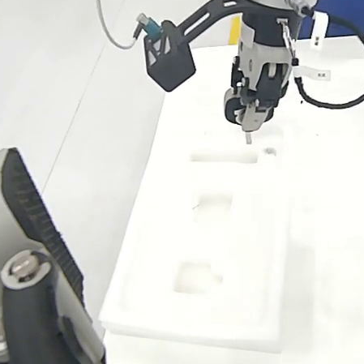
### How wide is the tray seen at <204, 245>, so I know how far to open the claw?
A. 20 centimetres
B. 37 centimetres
A

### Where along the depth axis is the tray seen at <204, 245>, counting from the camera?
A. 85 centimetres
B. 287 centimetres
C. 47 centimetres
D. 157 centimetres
C

